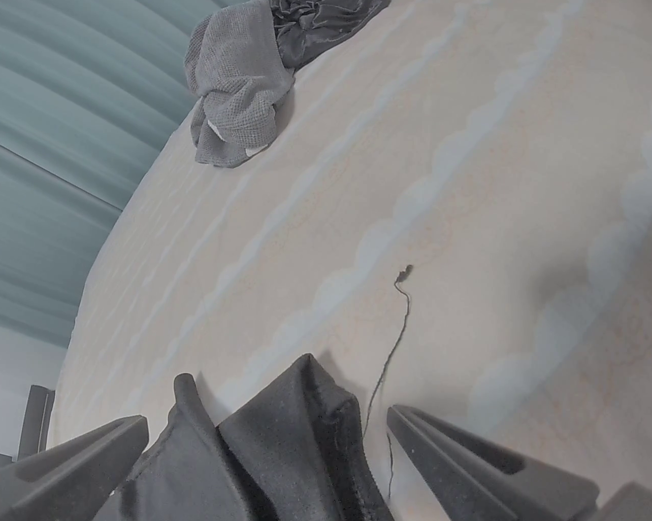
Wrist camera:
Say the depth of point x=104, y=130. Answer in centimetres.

95.3 centimetres.

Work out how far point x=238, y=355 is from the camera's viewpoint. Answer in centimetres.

13.7 centimetres.

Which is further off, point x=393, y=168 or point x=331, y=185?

Point x=331, y=185.

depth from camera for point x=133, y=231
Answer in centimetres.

53.1 centimetres.

